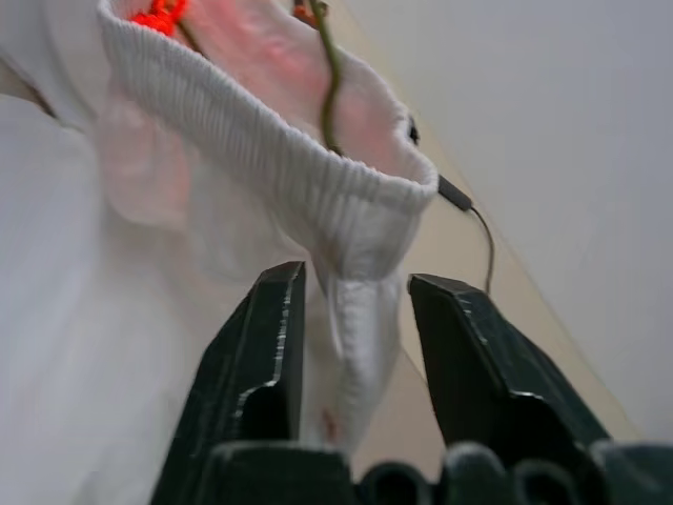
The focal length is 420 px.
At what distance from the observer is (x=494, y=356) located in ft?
0.21

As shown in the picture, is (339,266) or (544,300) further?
(544,300)

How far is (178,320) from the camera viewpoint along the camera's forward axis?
215 mm

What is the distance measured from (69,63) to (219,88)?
0.18m

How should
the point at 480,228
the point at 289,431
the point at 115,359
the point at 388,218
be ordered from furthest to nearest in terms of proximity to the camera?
the point at 480,228
the point at 115,359
the point at 388,218
the point at 289,431

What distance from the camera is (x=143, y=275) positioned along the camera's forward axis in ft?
0.71

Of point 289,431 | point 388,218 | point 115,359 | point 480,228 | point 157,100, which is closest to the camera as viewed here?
point 289,431

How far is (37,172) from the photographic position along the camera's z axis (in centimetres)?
21.4

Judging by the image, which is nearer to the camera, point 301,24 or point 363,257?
point 363,257

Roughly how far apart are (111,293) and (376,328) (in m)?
0.16

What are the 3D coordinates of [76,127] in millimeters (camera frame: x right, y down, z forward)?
(-145, -71, 234)

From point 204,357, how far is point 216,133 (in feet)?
0.24

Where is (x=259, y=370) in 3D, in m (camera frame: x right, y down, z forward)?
(-0.011, 0.017, 0.061)

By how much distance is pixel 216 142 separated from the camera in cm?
12.0

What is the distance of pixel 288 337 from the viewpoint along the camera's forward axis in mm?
68

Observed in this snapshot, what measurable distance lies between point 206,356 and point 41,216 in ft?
0.63

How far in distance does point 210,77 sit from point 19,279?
0.16 meters

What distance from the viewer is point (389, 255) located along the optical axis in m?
0.10

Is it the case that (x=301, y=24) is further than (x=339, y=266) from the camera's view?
Yes

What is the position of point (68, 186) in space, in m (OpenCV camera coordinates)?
(-0.139, -0.035, 0.217)

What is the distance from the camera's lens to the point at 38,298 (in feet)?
0.62

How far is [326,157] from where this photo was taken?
8.5 centimetres

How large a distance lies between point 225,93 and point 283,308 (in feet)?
0.20
